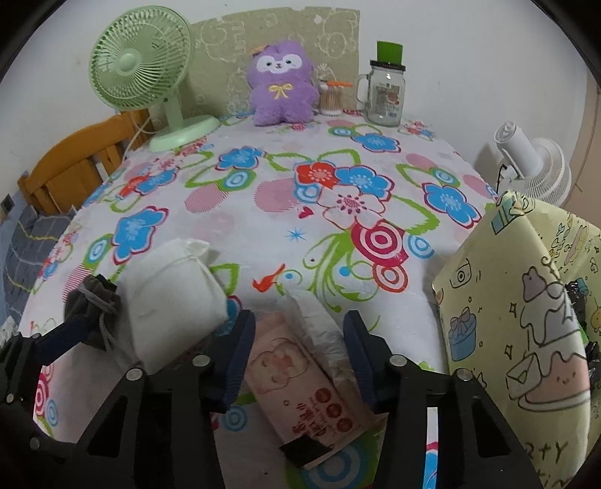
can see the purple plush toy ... yes
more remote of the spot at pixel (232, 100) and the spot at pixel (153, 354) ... spot at pixel (232, 100)
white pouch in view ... yes
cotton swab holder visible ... yes
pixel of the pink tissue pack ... (301, 384)
